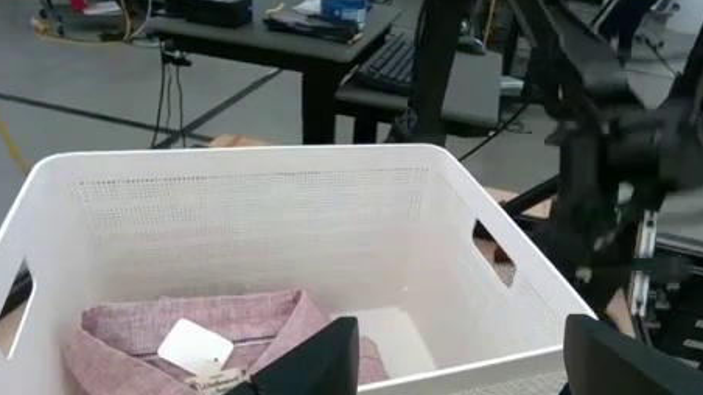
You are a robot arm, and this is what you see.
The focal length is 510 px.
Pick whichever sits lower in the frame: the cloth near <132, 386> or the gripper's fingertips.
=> the cloth near <132, 386>
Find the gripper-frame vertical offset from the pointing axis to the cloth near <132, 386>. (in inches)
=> 6.9 inches down
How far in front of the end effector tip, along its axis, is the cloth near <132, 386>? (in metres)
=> 0.222 metres
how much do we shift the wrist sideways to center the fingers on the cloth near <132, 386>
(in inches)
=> 8.8 inches to the left
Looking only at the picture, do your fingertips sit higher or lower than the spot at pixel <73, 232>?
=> lower
